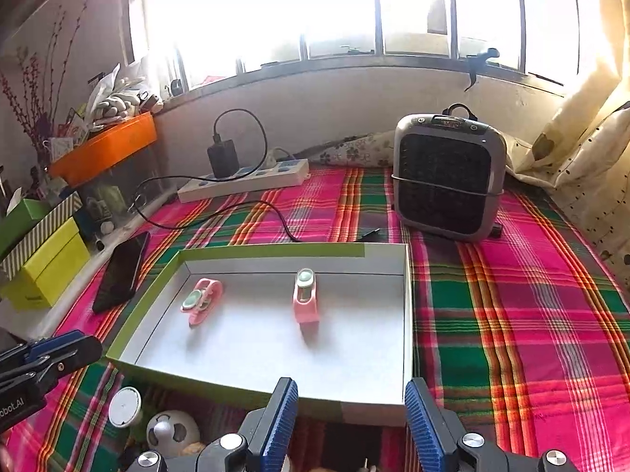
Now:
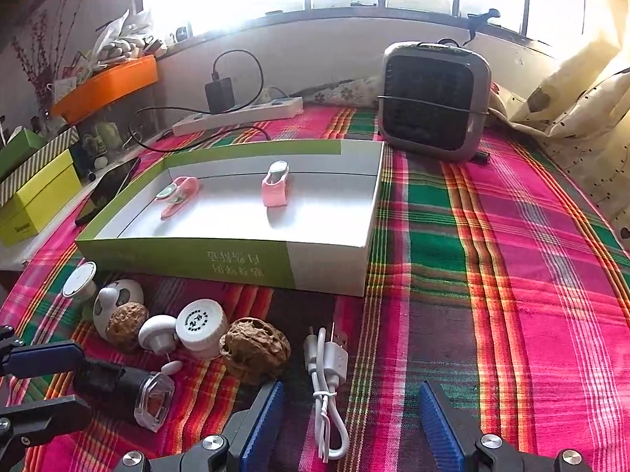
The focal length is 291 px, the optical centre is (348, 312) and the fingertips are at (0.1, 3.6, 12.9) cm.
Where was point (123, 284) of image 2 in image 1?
[175, 417]
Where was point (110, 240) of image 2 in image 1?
[148, 371]
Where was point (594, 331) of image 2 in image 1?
[598, 418]
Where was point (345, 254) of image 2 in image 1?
[393, 409]
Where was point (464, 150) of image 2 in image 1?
[481, 232]
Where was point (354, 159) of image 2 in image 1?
[378, 261]
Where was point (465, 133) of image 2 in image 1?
[482, 216]
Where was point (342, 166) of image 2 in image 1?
[366, 267]
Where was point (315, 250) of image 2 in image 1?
[367, 407]
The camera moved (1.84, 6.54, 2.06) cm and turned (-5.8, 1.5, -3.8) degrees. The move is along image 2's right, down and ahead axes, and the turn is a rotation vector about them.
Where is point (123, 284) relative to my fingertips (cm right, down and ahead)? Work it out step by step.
In image 1: (175, 417)
Lens distortion: too large to triangulate
Depth: about 14.4 cm
Right of the camera: about -14.4 cm
Down from the camera: about -1.8 cm
Offset = (right, down, depth) - fingertips = (-14.4, -1.8, 14.4) - (0.1, 3.6, 12.9) = (-14.5, -5.4, 1.5) cm
Would closing now pinch that exact spot? no
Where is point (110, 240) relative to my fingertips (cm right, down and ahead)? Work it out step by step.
In image 1: (148, 371)
Lens distortion: too large to triangulate
Depth: about 14.9 cm
Right of the camera: about -16.9 cm
Down from the camera: about -5.1 cm
Offset = (right, down, depth) - fingertips = (-16.9, -5.1, 14.9) - (0.1, 3.6, 12.9) = (-17.0, -8.7, 2.0) cm
Would closing now pinch that exact spot? no
